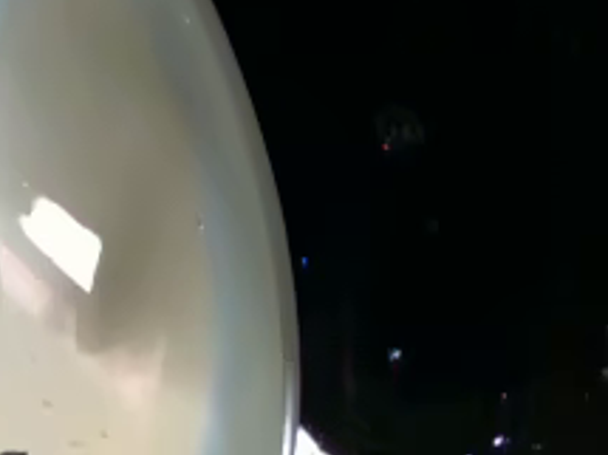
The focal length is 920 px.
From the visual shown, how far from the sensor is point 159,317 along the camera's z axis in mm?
106

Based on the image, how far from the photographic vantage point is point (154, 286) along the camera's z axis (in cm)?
10.5

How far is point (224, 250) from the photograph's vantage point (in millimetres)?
102

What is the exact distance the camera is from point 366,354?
0.11 metres

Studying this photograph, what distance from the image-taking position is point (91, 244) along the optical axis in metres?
0.10

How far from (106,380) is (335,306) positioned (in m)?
0.03

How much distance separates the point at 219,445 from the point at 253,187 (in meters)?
0.03

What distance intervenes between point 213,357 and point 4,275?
0.087 feet

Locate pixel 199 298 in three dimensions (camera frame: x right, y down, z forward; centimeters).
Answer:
(-1.2, 0.8, 10.5)

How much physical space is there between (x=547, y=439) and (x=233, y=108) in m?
0.06

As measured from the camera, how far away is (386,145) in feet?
0.33

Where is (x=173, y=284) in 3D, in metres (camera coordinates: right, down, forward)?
(-0.015, 0.006, 0.104)

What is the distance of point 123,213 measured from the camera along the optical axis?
10.1cm

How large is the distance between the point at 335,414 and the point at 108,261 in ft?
0.11

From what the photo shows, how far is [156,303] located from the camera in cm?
10.6

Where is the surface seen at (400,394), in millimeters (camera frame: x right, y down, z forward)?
(11, 20, 114)

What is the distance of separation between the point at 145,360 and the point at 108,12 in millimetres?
41

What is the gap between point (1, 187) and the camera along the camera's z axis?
101 millimetres
